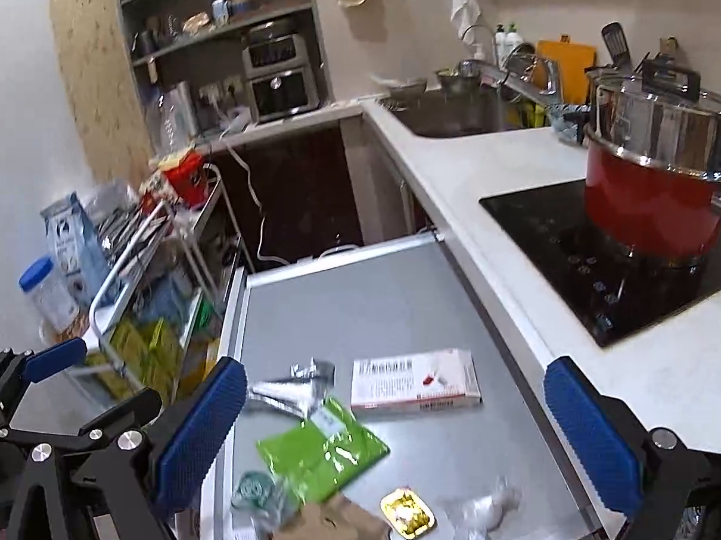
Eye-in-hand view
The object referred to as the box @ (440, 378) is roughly 0.144 m long.
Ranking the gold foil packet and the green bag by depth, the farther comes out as the green bag.
